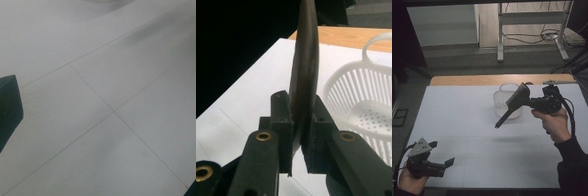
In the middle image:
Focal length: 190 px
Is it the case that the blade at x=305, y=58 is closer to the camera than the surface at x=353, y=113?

Yep.

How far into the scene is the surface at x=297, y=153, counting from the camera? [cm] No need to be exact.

That's 32 cm.

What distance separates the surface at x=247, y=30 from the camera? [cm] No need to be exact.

Somewhere near 111 cm.

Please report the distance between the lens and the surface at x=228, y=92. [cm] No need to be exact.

About 54 cm.

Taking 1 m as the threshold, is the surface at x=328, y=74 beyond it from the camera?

Nope.

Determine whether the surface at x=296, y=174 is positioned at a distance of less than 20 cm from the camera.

Nope.

